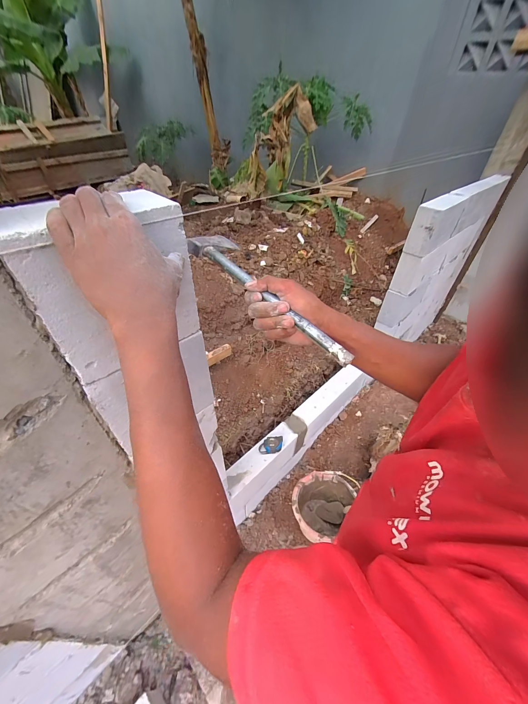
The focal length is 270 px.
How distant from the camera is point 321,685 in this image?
136 millimetres

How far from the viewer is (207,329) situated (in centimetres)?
157.4

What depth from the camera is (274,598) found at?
0.177 m

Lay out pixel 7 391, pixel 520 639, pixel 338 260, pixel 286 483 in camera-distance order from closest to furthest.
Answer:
pixel 520 639 → pixel 7 391 → pixel 286 483 → pixel 338 260

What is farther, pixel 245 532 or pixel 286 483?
pixel 286 483

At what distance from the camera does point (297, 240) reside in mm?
2067

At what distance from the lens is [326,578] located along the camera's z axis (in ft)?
0.569

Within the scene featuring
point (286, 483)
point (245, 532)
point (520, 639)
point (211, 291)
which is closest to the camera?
point (520, 639)

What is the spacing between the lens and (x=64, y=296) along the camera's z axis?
0.960 feet

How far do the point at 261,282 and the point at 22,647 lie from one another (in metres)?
0.875

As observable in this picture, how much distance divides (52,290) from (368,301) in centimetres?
240.8

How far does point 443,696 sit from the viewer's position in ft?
0.338

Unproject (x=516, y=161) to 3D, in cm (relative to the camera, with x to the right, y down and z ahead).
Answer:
(175.5, -132.2, 186.3)

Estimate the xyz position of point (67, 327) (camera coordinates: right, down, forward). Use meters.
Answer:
(-0.227, -0.029, 0.309)

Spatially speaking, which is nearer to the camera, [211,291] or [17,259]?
[17,259]

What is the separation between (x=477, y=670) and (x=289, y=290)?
13.58 inches

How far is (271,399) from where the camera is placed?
5.376ft

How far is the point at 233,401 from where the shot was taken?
1.546 m

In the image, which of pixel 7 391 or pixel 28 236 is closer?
pixel 28 236

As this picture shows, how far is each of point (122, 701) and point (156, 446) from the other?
4.598 feet

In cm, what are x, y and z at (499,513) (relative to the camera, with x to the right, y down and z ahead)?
(13.2, 9.0, 15.0)

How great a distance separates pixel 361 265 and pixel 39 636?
2749 millimetres

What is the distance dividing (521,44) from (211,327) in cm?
242.0
